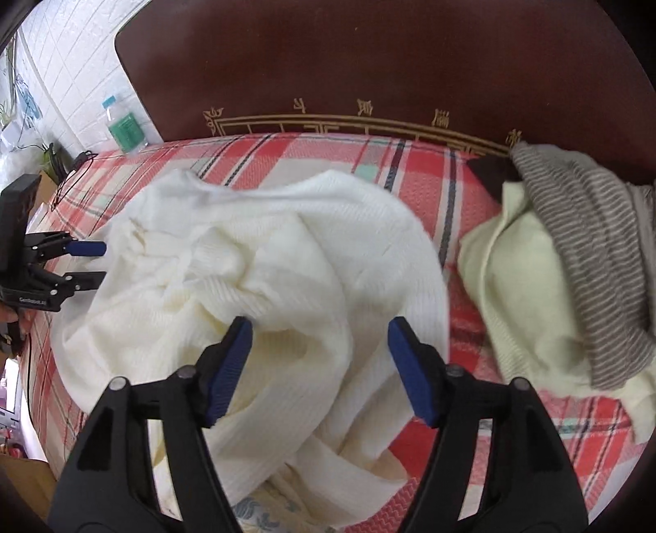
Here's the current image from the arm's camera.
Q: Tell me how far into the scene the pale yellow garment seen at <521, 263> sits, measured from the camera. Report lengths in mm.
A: Approx. 95 mm
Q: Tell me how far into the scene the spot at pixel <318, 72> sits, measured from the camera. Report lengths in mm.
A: Approx. 198 mm
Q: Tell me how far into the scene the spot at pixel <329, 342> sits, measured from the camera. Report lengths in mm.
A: Approx. 117 mm
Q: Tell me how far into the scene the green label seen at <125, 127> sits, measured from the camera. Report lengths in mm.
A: Approx. 352 mm
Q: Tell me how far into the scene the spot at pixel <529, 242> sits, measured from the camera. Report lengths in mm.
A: Approx. 95 mm
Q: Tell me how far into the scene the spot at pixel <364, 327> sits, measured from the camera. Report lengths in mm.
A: Approx. 128 mm
